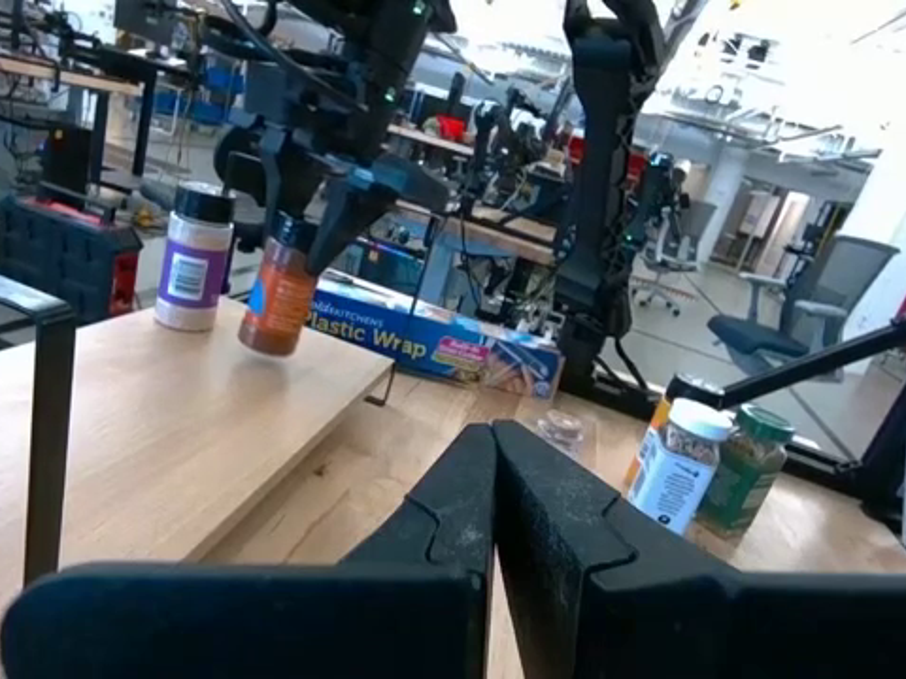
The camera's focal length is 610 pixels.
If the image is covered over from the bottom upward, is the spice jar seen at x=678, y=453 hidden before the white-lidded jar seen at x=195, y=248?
yes

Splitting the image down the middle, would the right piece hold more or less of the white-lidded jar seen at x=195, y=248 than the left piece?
less

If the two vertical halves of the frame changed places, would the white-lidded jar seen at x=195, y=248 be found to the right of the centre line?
yes

